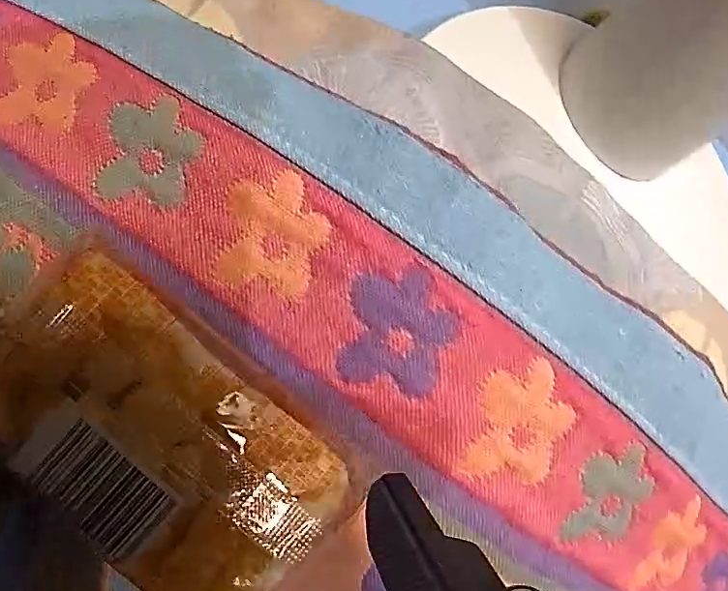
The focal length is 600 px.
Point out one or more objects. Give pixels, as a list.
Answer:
- clear yellow snack pack (163, 447)

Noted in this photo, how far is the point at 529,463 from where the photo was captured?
0.467ft

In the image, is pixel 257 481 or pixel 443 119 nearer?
pixel 257 481

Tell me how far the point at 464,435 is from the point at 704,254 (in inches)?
4.65

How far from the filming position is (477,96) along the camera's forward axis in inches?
6.54

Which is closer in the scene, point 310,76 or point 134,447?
point 134,447

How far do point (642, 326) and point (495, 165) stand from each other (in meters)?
0.058

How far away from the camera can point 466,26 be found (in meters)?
0.178

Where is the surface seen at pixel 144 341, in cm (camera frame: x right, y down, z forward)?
(-4.0, 0.8, 10.4)

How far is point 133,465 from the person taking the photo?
9.7 centimetres

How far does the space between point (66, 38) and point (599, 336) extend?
16.1 centimetres

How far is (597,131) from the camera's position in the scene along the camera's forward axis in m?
0.176

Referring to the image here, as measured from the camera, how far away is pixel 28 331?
0.098 meters

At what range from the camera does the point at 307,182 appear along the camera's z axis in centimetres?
14.2

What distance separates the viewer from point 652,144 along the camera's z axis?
16.7cm

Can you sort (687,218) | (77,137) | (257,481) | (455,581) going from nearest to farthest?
(455,581) < (257,481) < (77,137) < (687,218)

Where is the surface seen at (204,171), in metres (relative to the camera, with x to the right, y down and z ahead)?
(-0.038, -0.031, 0.141)

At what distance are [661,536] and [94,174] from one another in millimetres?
189
